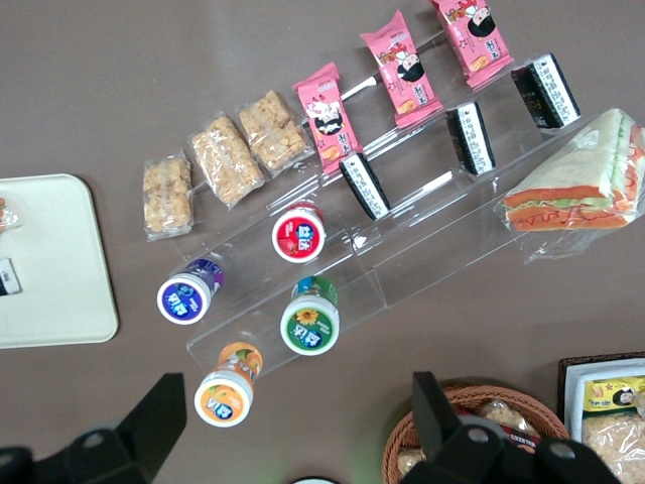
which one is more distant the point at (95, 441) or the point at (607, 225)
the point at (607, 225)

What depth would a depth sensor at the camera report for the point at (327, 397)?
64.1 centimeters

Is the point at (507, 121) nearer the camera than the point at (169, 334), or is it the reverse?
the point at (507, 121)

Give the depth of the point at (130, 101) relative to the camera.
54.3 centimeters

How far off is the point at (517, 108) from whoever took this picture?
52.7 centimeters

